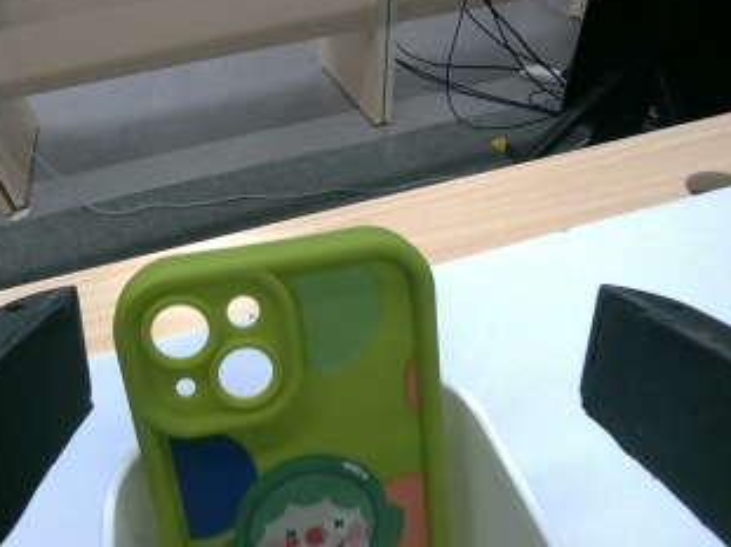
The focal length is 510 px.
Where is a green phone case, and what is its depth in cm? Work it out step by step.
Position in the image: (302, 383)
Endpoints: (132, 405), (440, 384)
Size in the image = sqrt((440 - 132)^2 + (405 - 384)^2) = 309 px
Actual size: about 7.4 cm
Depth = focal length * actual size / size in the image = 510 * 7.4 / 309 = 12.2 cm
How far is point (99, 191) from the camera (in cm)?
158.4
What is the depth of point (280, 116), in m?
1.82
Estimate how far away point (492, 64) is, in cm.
194.2
